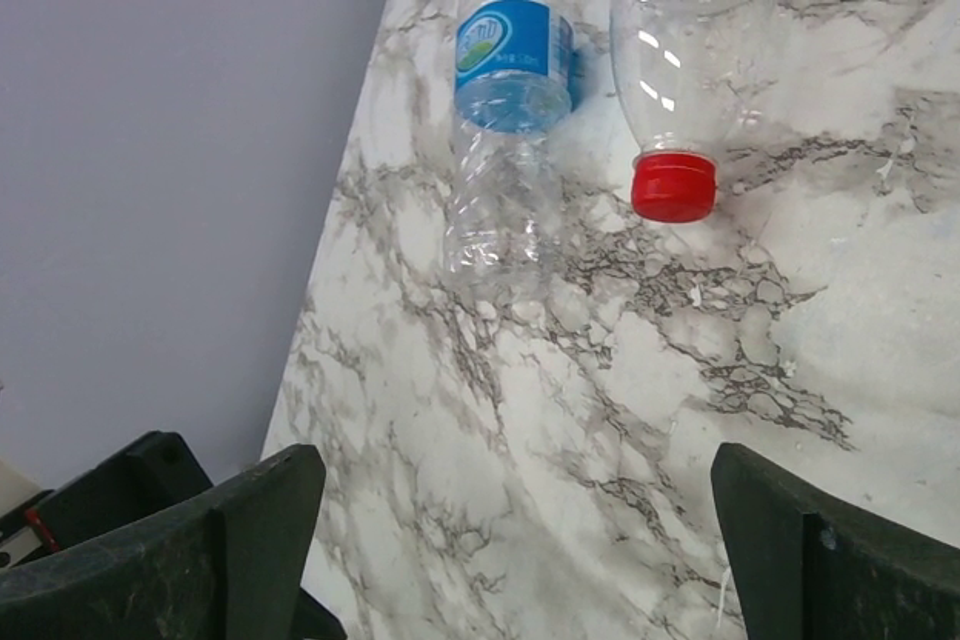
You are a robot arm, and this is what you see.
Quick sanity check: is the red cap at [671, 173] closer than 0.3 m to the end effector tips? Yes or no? yes
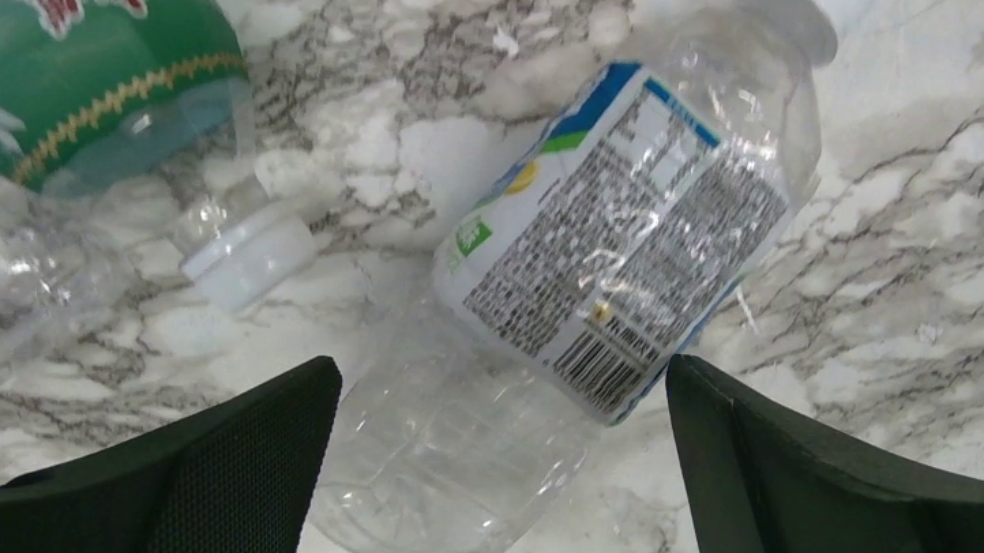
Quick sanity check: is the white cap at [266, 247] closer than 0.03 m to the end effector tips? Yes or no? no
